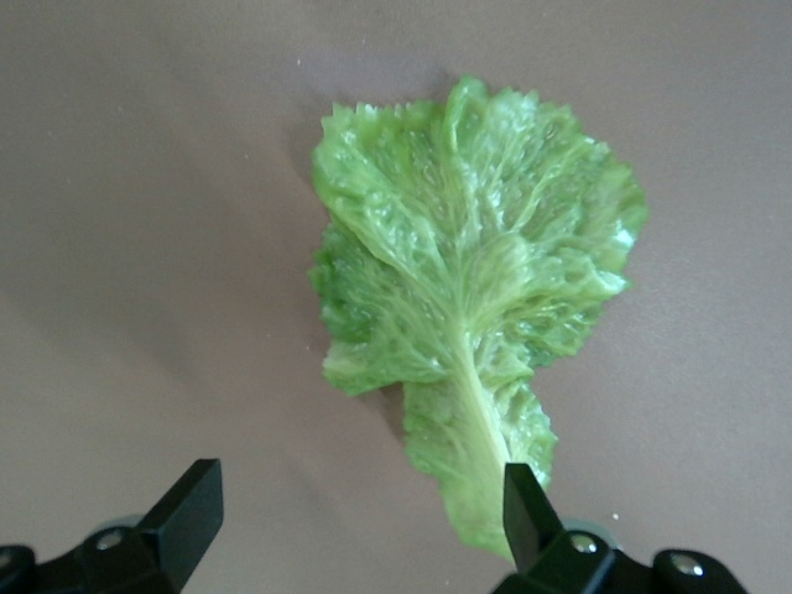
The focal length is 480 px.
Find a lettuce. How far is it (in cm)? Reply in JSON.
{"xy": [483, 232], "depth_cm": 16.0}
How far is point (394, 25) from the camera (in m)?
0.163
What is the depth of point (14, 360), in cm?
20.4
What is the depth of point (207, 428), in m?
0.205
